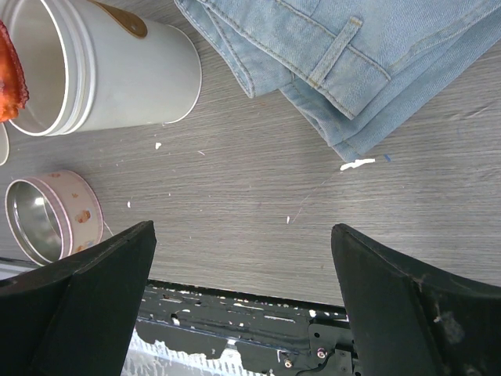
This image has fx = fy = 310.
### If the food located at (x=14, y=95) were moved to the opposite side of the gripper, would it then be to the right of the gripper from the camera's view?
yes

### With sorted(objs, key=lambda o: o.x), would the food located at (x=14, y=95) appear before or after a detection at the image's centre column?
before

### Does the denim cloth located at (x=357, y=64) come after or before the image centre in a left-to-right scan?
after

